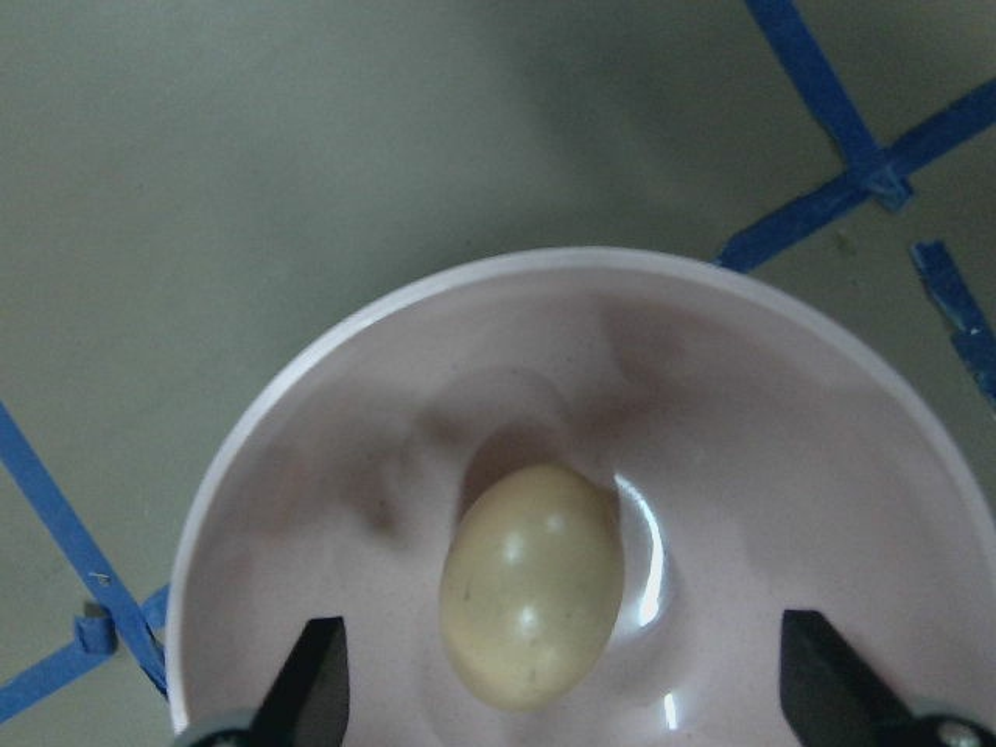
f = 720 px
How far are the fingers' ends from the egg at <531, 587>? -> 13 millimeters
